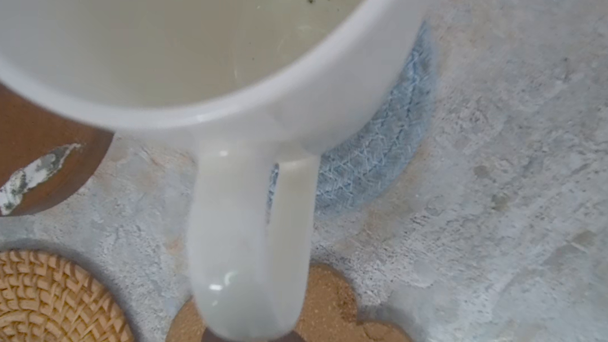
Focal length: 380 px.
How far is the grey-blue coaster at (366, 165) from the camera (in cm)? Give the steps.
Physical size ≈ 6.6 cm
Opposite edges: (324, 214), (435, 70)
Size in pixels = √((435 - 324)² + (214 - 70)²) = 182 px
Depth = focal length × physical size / size in pixels = 380 × 6.6 / 182 = 13.8 cm
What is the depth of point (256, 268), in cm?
6.1
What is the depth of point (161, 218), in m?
0.17
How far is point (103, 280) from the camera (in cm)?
16.9
